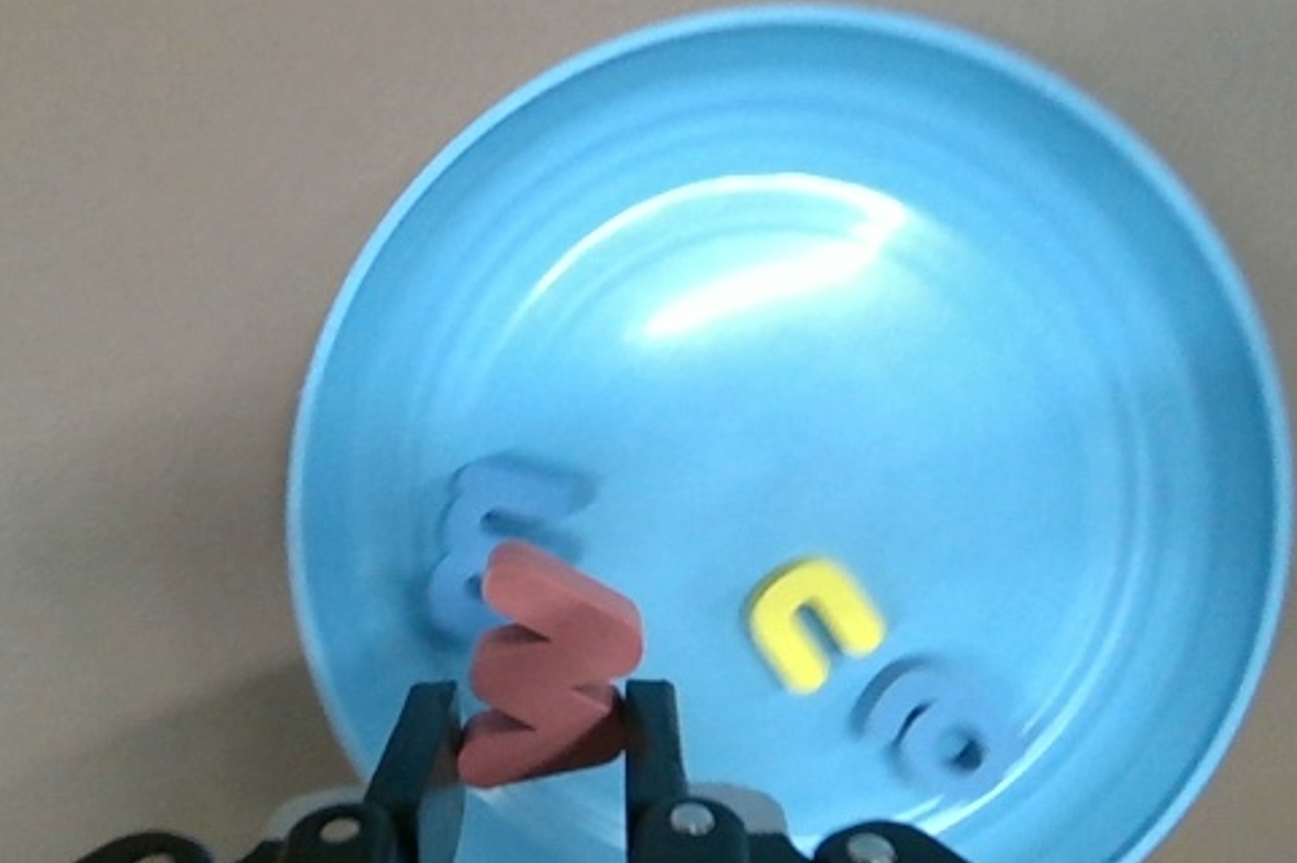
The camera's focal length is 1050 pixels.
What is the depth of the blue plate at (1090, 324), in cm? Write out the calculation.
True span ≈ 19.4 cm
Opposite edges: (325, 332), (1291, 532)
Span in the image = √((1291 − 325)² + (532 − 332)²) = 986 px
Distance from the camera = focal length × true span ÷ span in the image = 1050 × 19.4 ÷ 986 = 20.7 cm
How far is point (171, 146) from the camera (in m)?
0.222
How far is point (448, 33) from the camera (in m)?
0.223
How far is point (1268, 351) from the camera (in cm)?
20.9
